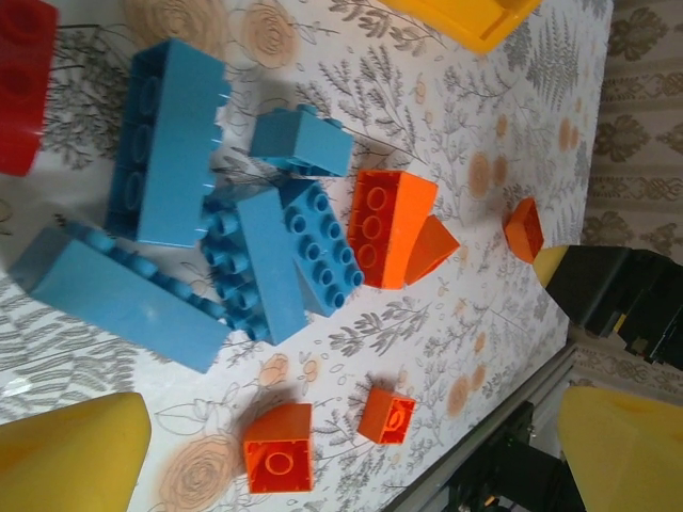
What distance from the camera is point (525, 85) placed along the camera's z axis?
38.8 centimetres

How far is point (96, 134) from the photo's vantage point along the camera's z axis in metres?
0.141

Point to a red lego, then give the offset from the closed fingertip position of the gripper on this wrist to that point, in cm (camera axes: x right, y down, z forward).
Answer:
(21, 86), offset (-8.8, -7.9, 1.6)

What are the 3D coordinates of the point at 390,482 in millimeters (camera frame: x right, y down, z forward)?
(35, 176, 321)

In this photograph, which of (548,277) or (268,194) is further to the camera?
(548,277)

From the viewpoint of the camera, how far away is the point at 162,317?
0.136 meters

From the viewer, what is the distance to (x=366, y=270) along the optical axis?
0.230 meters

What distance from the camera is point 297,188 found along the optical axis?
0.624 feet

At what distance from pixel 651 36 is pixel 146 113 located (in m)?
0.696

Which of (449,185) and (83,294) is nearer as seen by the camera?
(83,294)

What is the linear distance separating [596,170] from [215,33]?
63.7cm

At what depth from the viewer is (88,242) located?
4.66 inches

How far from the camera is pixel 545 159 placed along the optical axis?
456 millimetres

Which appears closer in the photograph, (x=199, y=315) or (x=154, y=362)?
(x=199, y=315)

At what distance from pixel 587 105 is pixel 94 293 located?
0.603m

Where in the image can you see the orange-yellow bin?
(470,16)

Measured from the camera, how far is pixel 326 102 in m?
0.213

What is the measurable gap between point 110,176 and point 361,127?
0.136m

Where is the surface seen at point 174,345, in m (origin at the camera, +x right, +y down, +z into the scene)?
(-0.058, 0.030, 0.141)
